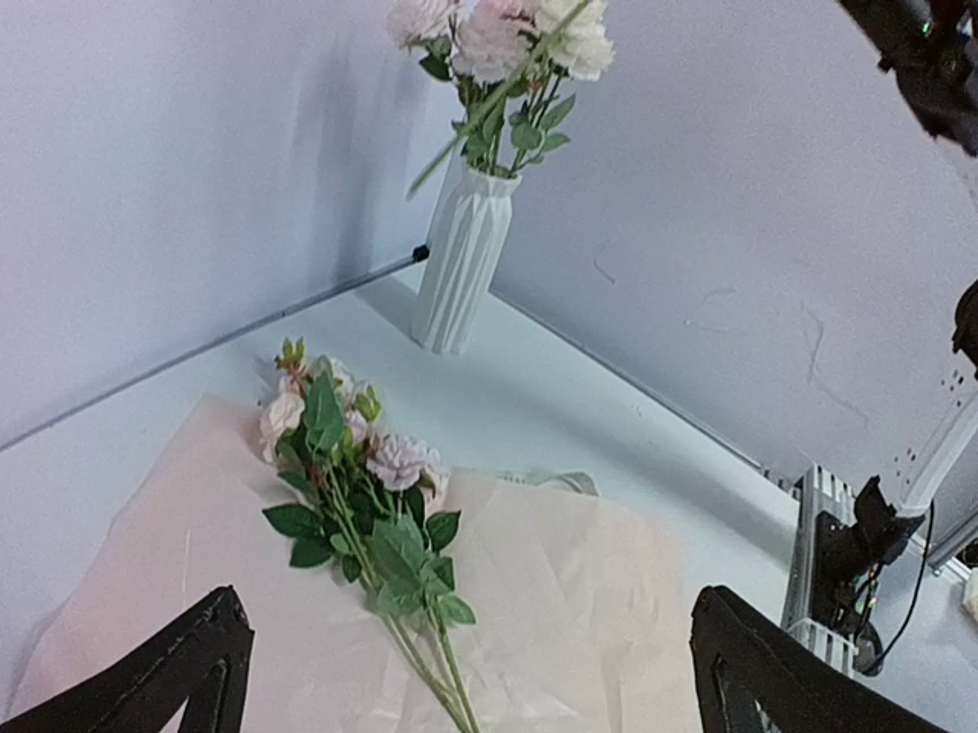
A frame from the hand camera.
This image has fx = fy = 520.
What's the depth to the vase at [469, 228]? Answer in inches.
approximately 21.9 inches
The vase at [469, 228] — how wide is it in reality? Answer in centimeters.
approximately 7.8 centimeters
